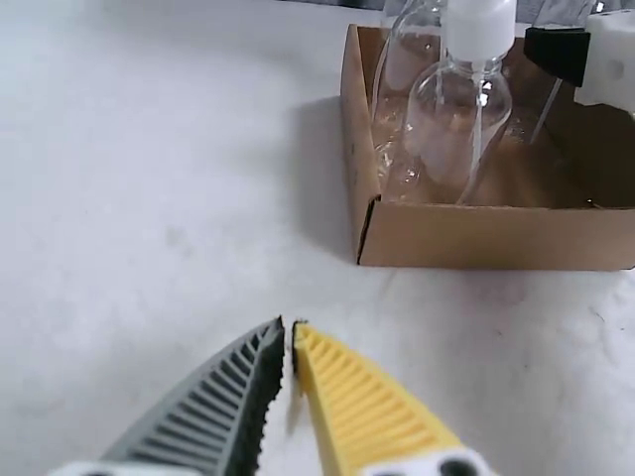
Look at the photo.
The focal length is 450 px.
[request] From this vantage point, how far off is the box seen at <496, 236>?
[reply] I'd estimate 24.1 cm.
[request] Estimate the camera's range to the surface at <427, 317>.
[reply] The camera is 24.6 cm from the surface at <427, 317>.
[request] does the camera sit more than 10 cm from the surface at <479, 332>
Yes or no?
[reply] Yes
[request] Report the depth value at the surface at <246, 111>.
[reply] I'd say 34.5 cm.
